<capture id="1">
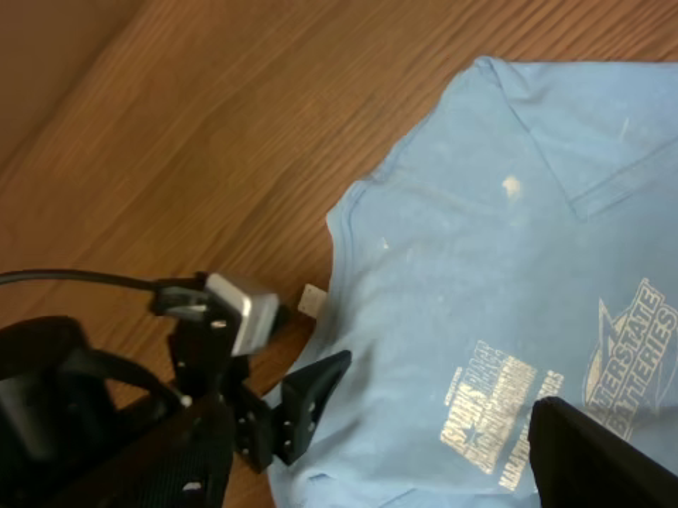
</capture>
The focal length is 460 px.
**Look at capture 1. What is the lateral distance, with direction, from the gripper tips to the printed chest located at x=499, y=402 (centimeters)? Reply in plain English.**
That's 9.4 centimetres right.

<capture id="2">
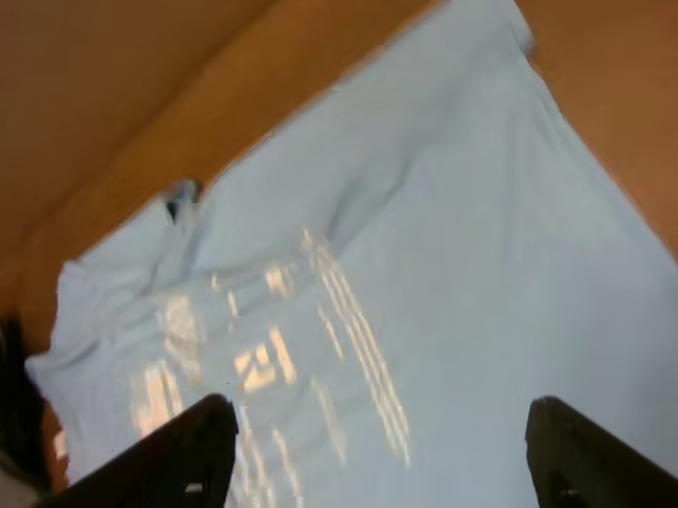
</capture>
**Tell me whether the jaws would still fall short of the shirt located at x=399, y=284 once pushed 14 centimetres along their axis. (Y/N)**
Y.

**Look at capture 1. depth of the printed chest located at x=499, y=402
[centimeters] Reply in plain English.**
Approximately 36.6 centimetres.

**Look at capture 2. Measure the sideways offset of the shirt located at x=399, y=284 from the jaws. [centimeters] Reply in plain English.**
It comes to 1.5 centimetres right.

